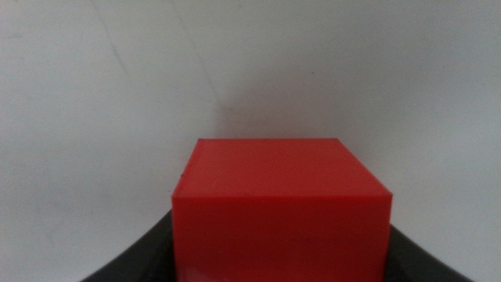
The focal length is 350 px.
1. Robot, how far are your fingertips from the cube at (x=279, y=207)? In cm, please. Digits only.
4.4
